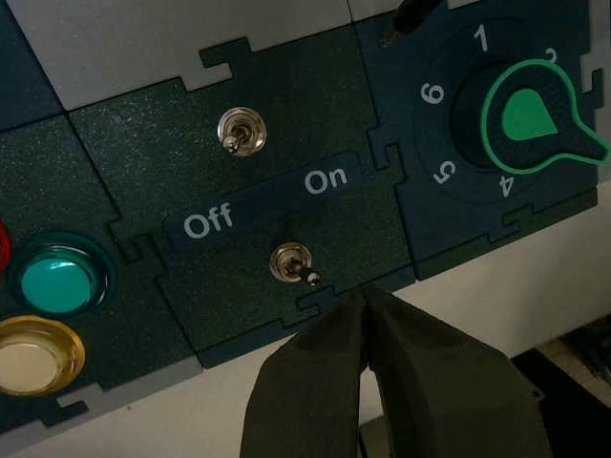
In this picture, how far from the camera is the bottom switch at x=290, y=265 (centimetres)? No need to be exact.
16 centimetres
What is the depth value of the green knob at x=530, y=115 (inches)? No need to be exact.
6 inches
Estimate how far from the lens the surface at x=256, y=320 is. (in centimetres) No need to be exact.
17 centimetres
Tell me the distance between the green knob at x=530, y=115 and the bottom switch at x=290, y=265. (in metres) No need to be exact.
0.11 metres
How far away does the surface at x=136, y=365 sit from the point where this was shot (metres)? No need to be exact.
0.17 metres
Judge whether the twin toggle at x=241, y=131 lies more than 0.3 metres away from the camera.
nope
